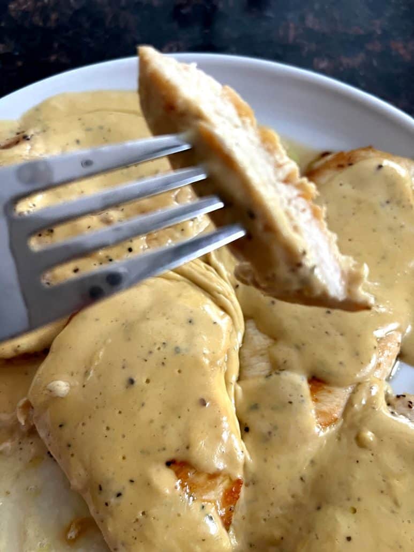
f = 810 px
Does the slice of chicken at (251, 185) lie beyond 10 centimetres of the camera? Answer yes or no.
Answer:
Yes
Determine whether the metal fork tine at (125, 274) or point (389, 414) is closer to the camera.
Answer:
The metal fork tine at (125, 274)
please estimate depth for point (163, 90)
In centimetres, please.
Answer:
Approximately 17.1 centimetres
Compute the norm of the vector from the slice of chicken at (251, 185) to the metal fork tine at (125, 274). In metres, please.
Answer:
Approximately 0.033 metres
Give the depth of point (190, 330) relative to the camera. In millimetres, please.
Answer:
Approximately 194 millimetres
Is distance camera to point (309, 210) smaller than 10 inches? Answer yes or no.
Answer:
Yes
